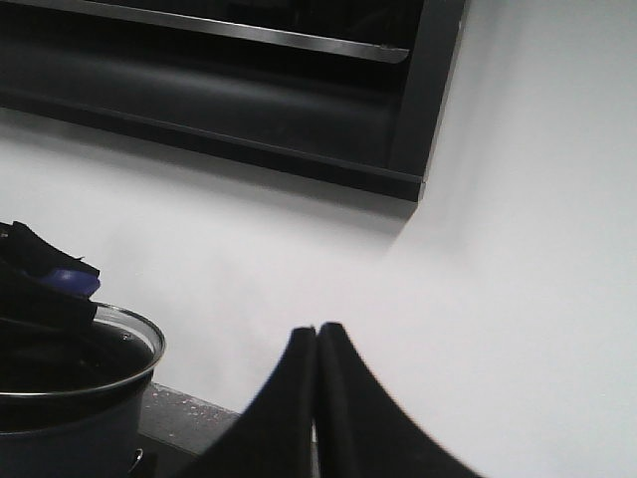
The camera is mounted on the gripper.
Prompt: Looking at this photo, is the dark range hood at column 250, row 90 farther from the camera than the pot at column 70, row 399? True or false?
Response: True.

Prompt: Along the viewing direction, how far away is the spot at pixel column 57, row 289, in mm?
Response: About 344mm.

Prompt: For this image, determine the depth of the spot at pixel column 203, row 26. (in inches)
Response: About 19.7in.

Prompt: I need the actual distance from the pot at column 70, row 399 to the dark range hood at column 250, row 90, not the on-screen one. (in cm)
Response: About 34.5cm.

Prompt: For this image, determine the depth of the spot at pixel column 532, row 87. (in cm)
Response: About 46.7cm.

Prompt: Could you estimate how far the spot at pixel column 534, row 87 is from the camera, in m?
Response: About 0.466m.

